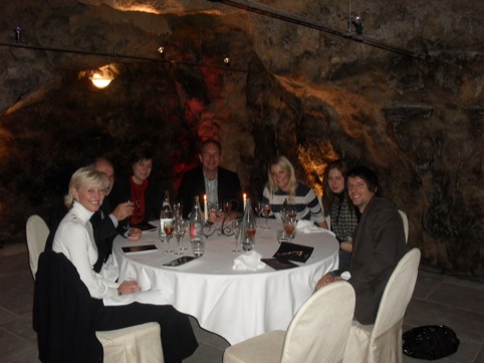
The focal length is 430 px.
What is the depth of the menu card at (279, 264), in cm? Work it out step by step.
Endpoints: (260, 260), (298, 265)
True size ≈ 25.5 cm
Apparent size = sqrt((298 - 260)^2 + (265 - 260)^2) = 38 px
Distance from the camera = focal length * true size / apparent size = 430 * 25.5 / 38 = 288.6 cm
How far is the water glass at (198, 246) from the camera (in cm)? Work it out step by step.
Endpoints: (197, 236), (197, 257)
True size ≈ 14.5 cm
Apparent size = 257 - 236 = 21 px
Distance from the camera = focal length * true size / apparent size = 430 * 14.5 / 21 = 296.9 cm
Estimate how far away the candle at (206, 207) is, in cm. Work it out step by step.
Endpoints: (205, 194), (206, 221)
True size ≈ 23.7 cm
Apparent size = sqrt((206 - 205)^2 + (221 - 194)^2) = 27 px
Distance from the camera = focal length * true size / apparent size = 430 * 23.7 / 27 = 377.4 cm
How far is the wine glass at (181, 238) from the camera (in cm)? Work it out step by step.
Endpoints: (180, 217), (180, 255)
True size ≈ 26.6 cm
Apparent size = 255 - 217 = 38 px
Distance from the camera = focal length * true size / apparent size = 430 * 26.6 / 38 = 301.0 cm
